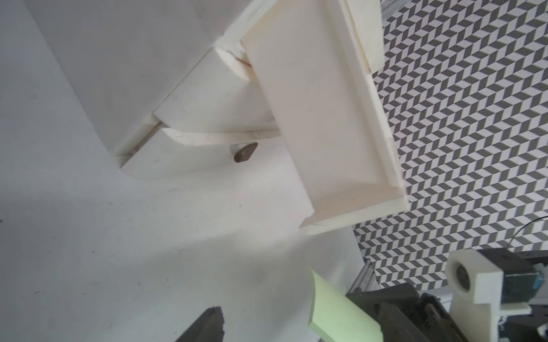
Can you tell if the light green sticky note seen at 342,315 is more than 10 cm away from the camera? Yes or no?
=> yes
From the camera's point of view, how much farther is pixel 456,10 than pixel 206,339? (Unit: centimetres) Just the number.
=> 55.3
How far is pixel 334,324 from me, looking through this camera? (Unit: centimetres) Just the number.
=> 14.6
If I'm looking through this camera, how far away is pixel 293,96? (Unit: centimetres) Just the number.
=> 15.9
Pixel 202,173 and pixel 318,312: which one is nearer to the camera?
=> pixel 318,312
